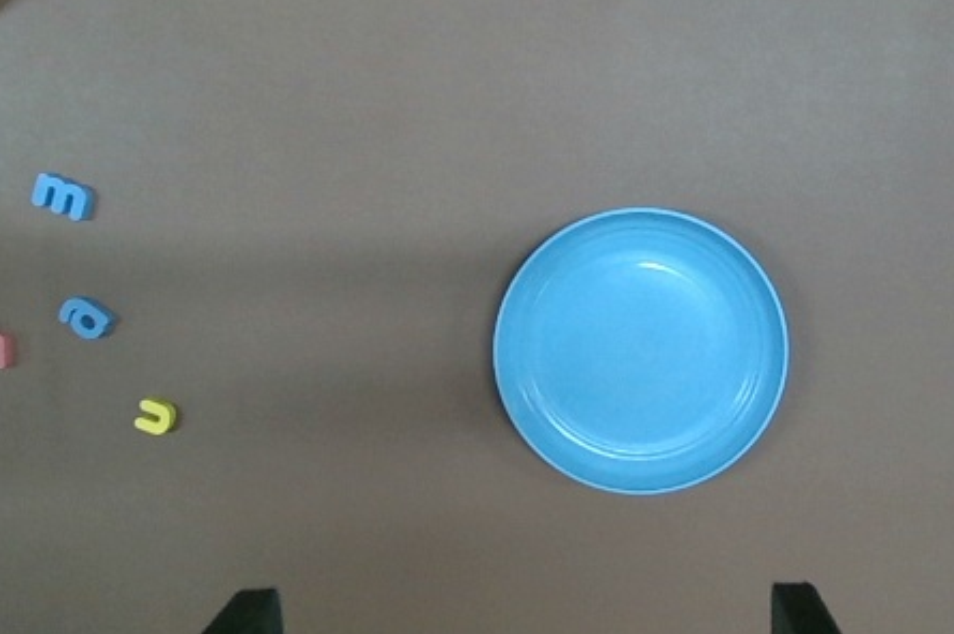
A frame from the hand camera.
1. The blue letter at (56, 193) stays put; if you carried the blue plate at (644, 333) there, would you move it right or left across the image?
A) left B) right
A
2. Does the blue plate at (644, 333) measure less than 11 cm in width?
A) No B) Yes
A
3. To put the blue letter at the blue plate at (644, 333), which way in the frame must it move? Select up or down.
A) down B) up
A
